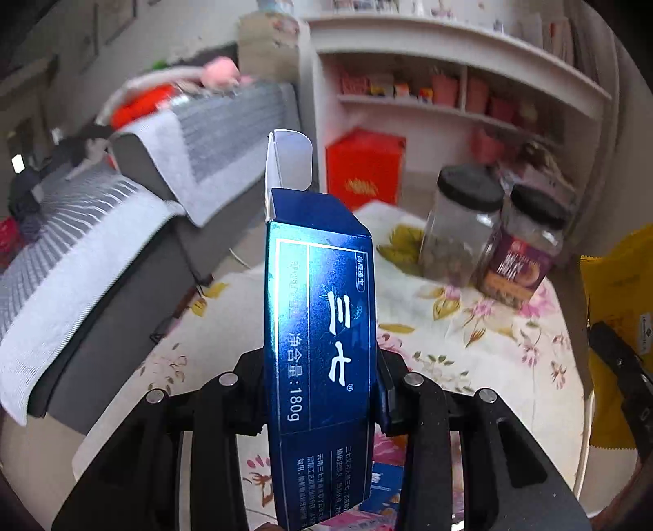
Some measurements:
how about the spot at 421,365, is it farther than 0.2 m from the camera yep
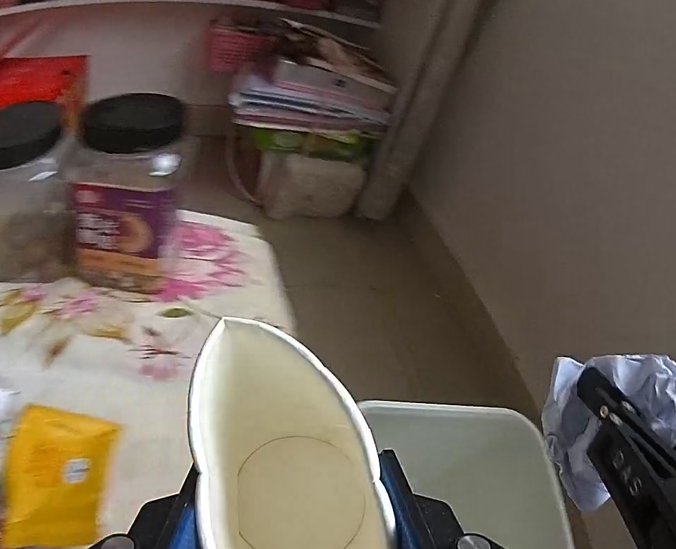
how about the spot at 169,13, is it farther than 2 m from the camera nope
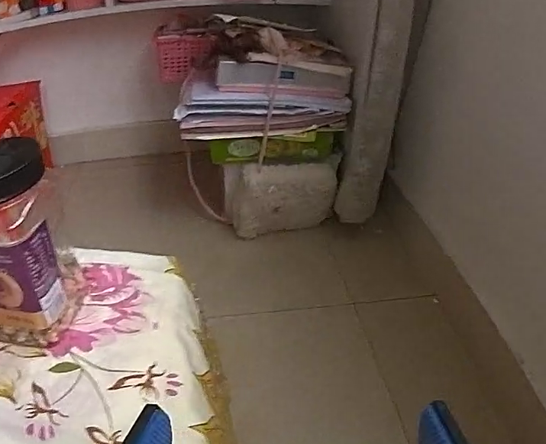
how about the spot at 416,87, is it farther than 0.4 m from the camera yep
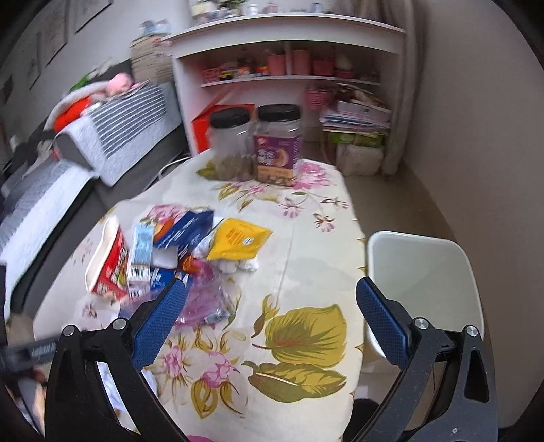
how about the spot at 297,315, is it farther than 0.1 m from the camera yep
